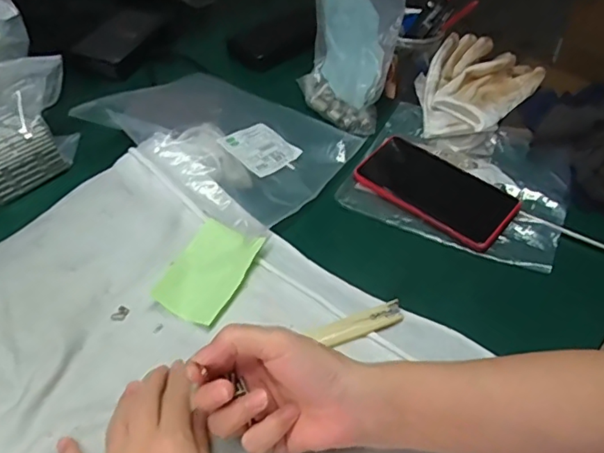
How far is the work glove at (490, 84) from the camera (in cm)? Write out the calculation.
Edges: (414, 82), (541, 82)
Real span ≈ 15.4 cm
Apparent span = 541 - 414 = 127 px
Focal length ≈ 540 px
Depth = focal length * real span / apparent span = 540 * 15.4 / 127 = 65.5 cm
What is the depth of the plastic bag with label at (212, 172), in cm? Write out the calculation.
Edges: (76, 106), (309, 201)
Real span ≈ 26.7 cm
Apparent span = sqrt((309 - 76)^2 + (201 - 106)^2) = 252 px
Depth = focal length * real span / apparent span = 540 * 26.7 / 252 = 57.2 cm
